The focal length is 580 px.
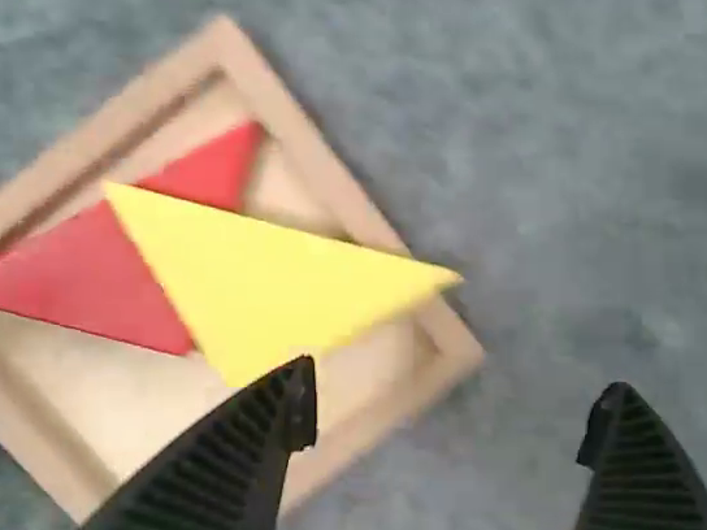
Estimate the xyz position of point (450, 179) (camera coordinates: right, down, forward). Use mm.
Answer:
(28, -25, 172)

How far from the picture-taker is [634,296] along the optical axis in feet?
0.589

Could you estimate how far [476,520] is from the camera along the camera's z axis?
0.185 meters

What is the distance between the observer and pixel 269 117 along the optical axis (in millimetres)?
165

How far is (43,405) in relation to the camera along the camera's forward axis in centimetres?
17.4

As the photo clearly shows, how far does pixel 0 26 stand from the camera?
16.3cm

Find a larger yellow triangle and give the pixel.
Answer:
(267,290)

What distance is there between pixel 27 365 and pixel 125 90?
0.278 ft

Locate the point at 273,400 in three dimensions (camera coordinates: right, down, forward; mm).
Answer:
(-15, 25, 108)

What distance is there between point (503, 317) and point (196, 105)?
0.109 m

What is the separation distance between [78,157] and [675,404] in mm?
193

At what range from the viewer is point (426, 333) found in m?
0.174

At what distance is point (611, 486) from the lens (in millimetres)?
89

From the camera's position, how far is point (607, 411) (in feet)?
0.352

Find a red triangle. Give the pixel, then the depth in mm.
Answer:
[79, 277], 162 mm

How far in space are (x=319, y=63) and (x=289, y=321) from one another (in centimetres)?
7.3
